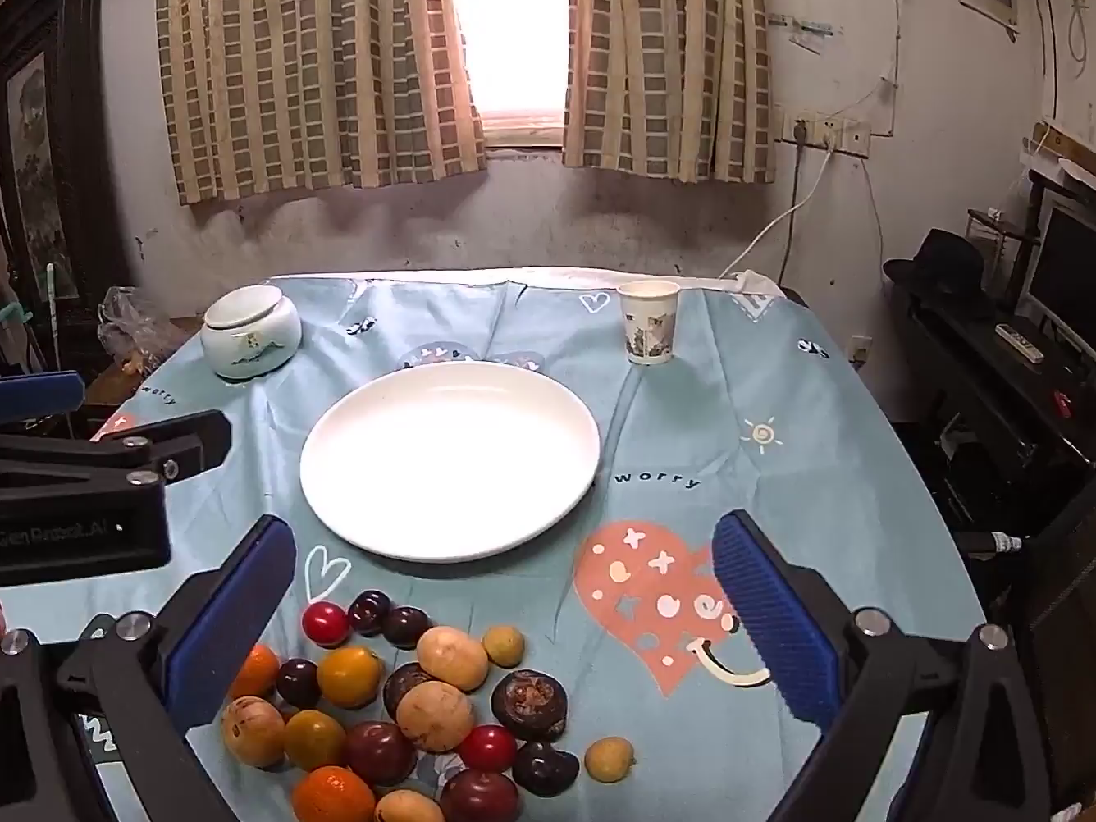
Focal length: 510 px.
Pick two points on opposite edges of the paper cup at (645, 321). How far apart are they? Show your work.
True size: about 5.8 cm
Opposite edges: (623, 321), (675, 321)
Size in the image = 675 - 623 = 52 px
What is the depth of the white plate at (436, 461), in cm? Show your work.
True size: about 25.0 cm
Opposite edges: (300, 475), (600, 448)
Size in the image = sqrt((600 - 300)^2 + (475 - 448)^2) = 301 px
Depth = focal length * true size / size in the image = 510 * 25.0 / 301 = 42.4 cm
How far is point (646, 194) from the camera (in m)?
1.106
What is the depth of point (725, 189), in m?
1.059
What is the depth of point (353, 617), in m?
0.293
